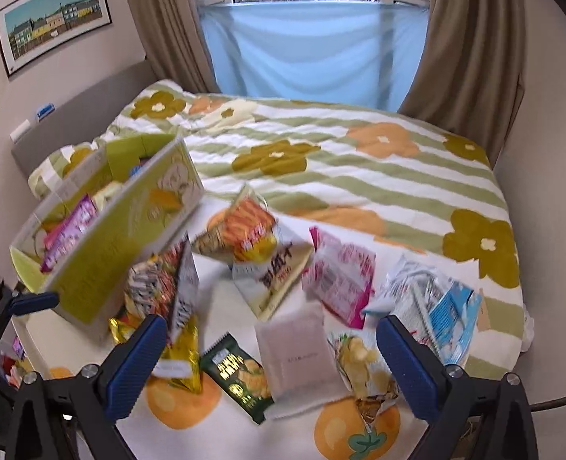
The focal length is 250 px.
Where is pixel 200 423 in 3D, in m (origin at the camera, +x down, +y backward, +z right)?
(0.195, -0.183, -0.081)

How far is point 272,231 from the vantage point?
0.274 m

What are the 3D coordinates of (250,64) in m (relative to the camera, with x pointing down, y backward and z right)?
(-1.050, -1.306, -0.188)

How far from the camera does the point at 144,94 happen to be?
1.126 metres

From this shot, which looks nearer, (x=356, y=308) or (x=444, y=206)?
(x=356, y=308)

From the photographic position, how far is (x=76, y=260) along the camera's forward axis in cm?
19.6

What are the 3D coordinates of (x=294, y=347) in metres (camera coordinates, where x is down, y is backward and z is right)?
(0.107, -0.208, 0.012)

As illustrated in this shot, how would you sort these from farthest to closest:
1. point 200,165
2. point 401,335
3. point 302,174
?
point 200,165 > point 302,174 > point 401,335

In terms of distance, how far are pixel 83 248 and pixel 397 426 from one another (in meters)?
0.378

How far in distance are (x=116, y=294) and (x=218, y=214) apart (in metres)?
0.196

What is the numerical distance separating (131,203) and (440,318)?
1.149 ft

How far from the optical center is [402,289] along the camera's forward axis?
0.197m

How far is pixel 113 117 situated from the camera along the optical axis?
3.526ft

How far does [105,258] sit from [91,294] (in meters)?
0.049

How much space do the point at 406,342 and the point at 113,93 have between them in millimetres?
1677

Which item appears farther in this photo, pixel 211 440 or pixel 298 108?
pixel 298 108

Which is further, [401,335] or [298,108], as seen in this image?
[298,108]

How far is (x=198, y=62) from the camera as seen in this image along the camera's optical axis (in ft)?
4.106

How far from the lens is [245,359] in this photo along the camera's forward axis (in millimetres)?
226

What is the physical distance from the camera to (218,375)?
210 millimetres

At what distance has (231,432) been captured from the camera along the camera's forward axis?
0.179 metres

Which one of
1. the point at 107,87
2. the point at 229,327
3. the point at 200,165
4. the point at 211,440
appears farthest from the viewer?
the point at 107,87

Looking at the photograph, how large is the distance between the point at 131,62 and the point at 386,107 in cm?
164.1
